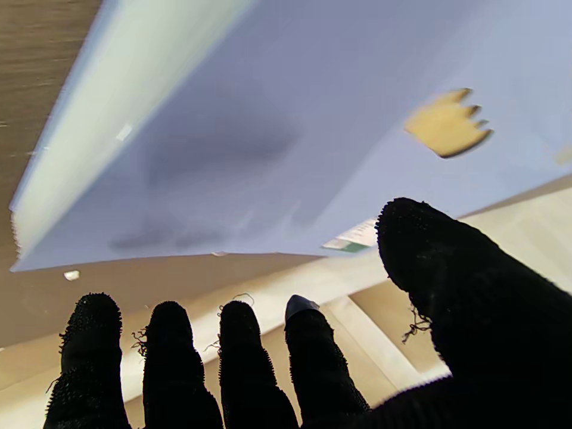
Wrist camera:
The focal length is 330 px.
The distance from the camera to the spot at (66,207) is 6.3 in.
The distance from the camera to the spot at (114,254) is 8.9 in.
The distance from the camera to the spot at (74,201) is 6.2 in.
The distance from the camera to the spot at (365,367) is 16.0 in.
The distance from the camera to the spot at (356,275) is 18.2 in.
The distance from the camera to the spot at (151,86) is 4.6 in.
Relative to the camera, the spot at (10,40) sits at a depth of 3.4 in.
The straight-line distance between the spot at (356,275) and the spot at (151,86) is 15.7 in.
